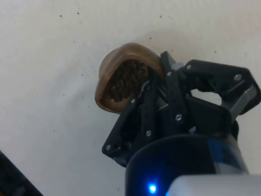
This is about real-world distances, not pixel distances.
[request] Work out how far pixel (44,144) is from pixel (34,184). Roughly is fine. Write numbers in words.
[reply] seventeen centimetres
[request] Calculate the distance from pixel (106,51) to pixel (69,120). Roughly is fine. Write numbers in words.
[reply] nineteen centimetres
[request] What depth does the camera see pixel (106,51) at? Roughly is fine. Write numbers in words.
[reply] forty-three centimetres
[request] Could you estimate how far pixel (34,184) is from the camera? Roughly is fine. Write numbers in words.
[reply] sixty-eight centimetres
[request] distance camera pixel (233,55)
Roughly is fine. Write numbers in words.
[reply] forty centimetres
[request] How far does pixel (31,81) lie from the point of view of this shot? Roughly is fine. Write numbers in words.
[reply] fifty centimetres
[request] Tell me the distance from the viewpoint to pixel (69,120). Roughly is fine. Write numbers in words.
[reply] fifty-three centimetres
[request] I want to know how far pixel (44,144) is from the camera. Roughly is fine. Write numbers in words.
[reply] fifty-nine centimetres
